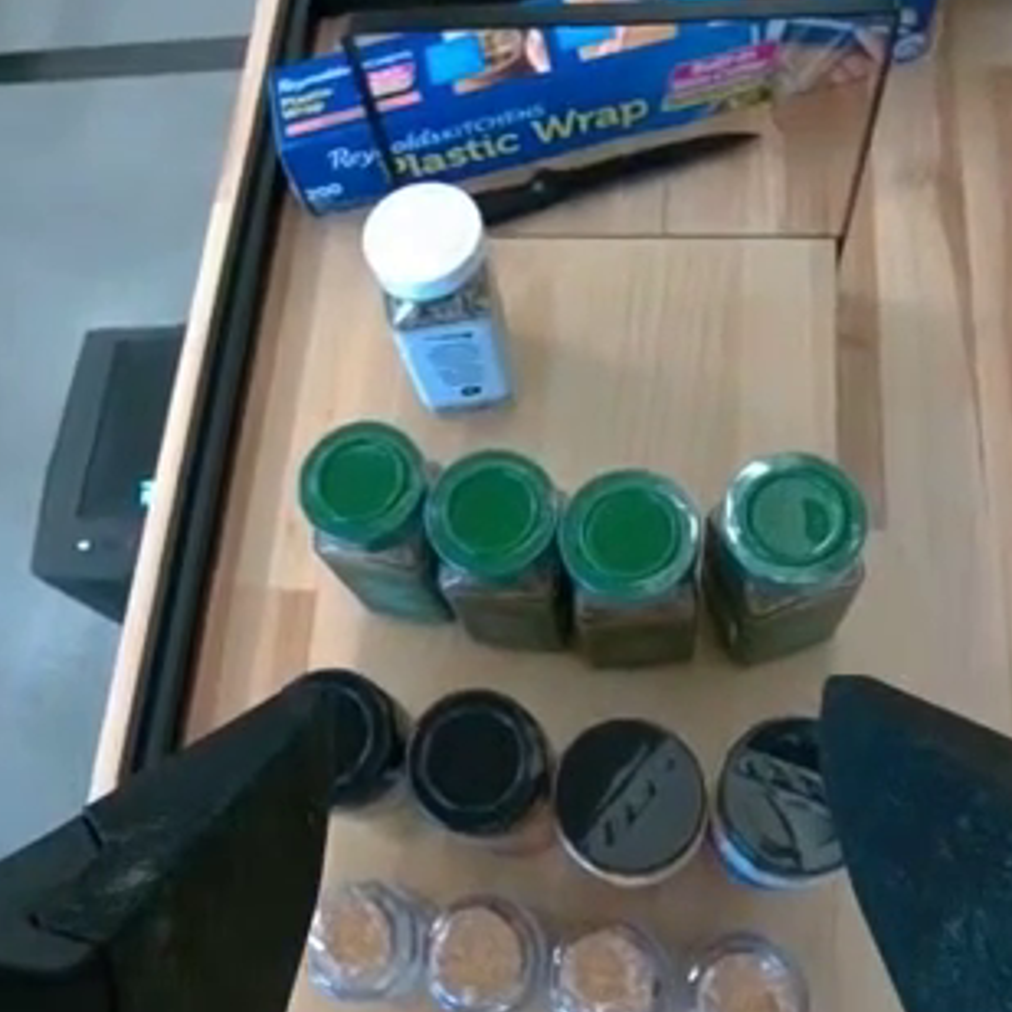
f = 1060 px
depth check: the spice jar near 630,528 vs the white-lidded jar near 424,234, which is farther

The white-lidded jar is the more distant one.

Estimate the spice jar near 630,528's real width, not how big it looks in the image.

It's about 4.0 cm across.

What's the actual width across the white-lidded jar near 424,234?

4.0 cm

